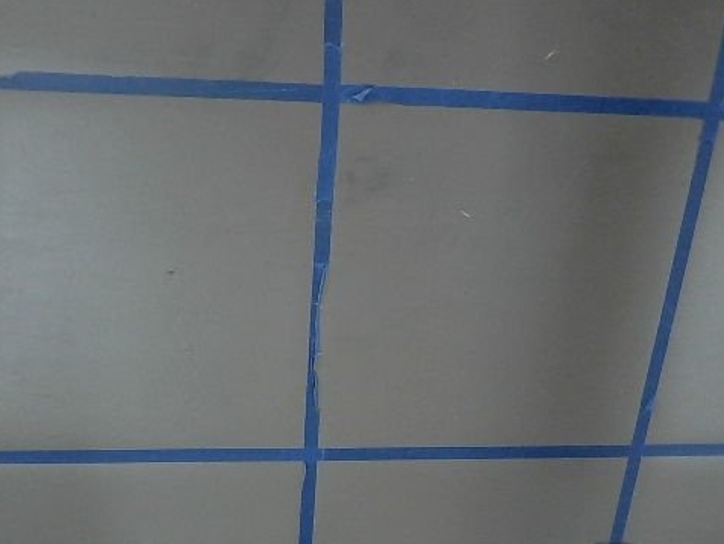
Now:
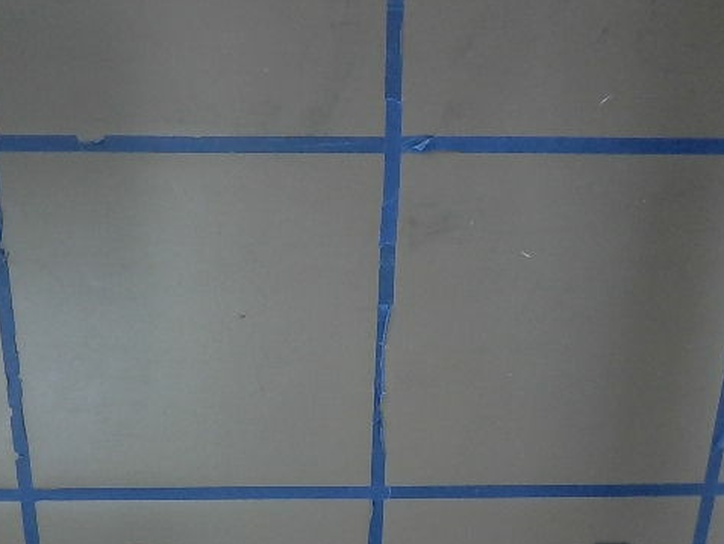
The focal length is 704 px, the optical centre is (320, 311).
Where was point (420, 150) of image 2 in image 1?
[359, 101]
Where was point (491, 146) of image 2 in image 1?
[433, 99]
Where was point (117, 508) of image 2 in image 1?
[37, 471]
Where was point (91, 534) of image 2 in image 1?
[10, 498]
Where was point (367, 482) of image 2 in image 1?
[300, 444]
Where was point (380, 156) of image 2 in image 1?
[318, 106]
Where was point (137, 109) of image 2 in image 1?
[54, 44]
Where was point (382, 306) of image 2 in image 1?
[318, 265]
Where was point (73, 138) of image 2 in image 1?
out of view
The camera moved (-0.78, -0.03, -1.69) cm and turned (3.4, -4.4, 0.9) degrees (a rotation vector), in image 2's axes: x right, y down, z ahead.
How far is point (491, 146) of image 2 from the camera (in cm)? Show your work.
Match in image 1: (433, 99)
Lens distortion: small
Without the rotation = (433, 99) rotated by (-3.4, 4.4, -0.9) degrees = (484, 139)
Parallax in x = 484 - 491 = -7 px, too small to triangulate
Depth by eye: about 42.4 cm
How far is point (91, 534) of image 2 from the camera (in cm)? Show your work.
Match in image 1: (10, 498)
Lens distortion: small
Without the rotation = (10, 498) rotated by (-3.4, 4.4, -0.9) degrees = (71, 542)
Parallax in x = 71 - 91 = -20 px
Pixels from centre = 71 - 320 = -249 px
Depth = (focal length * move right - pixels from centre * move ahead) / parallax = (704 * (-0.78) - (-249) * (-1.69)) / (-20) = (-549.12 - 420.81) / (-20) = -969.93 / (-20) = 48.5 cm
